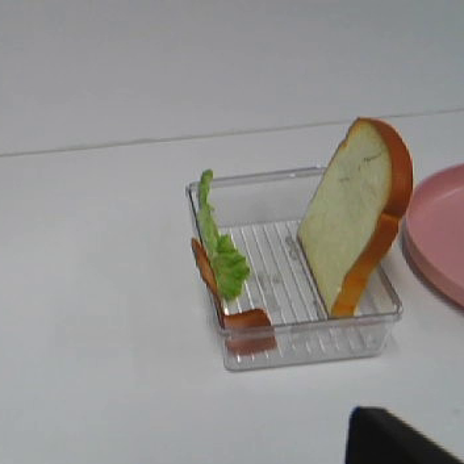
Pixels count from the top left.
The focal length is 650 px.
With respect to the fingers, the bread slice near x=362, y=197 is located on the right.
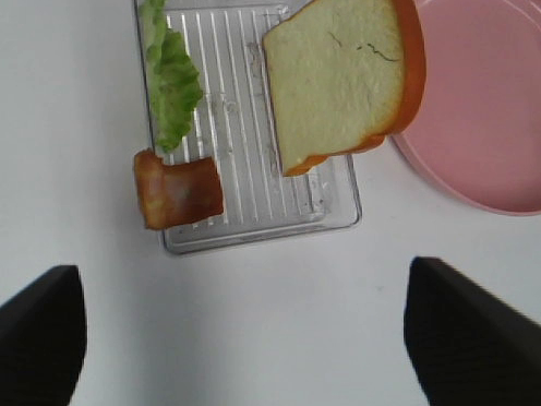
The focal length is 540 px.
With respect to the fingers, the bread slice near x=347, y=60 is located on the right.
